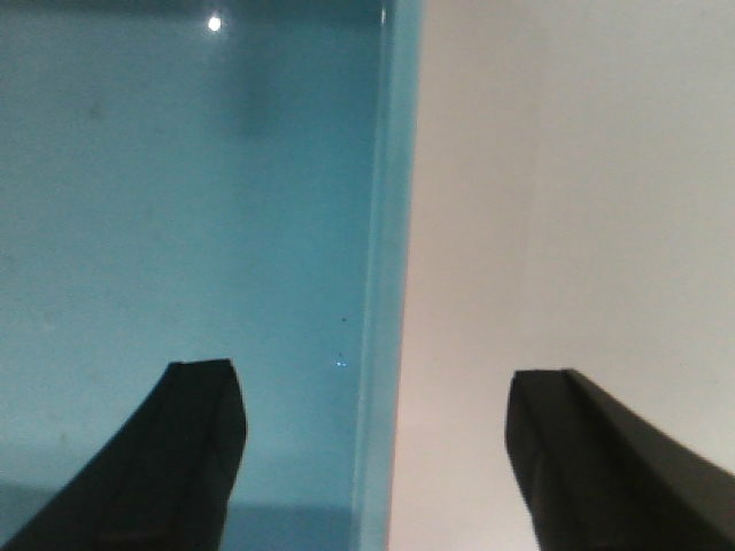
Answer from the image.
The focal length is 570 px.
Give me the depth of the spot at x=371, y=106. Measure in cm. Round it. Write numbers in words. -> twenty-two centimetres
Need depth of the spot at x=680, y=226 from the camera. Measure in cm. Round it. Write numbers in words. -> twenty centimetres
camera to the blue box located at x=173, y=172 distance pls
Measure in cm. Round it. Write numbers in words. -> twenty-one centimetres
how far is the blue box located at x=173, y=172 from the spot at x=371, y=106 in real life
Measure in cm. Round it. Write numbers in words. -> eight centimetres
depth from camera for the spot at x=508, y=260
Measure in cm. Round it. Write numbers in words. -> twenty-one centimetres
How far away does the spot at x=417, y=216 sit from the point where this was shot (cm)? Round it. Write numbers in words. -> twenty-one centimetres
